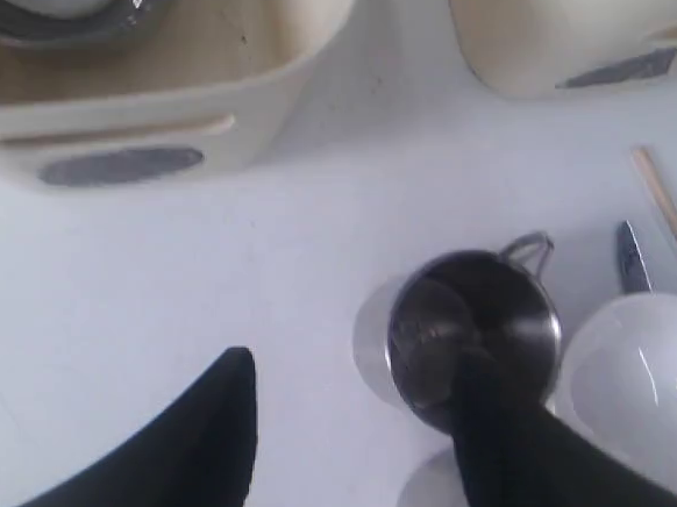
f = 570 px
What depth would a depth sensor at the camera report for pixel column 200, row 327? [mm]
I'd estimate 296 millimeters.
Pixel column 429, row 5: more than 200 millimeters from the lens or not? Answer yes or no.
Yes
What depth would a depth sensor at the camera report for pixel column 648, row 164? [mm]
Close to 366 millimeters.
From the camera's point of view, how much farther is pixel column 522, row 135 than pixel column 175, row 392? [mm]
67 millimeters behind.
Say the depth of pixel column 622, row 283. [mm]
Around 353 millimeters.
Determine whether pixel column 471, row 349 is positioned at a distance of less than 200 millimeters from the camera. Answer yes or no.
No
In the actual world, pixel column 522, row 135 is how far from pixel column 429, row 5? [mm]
My estimate is 101 millimeters.
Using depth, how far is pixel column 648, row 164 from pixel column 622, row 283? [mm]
Looks like 80 millimeters.
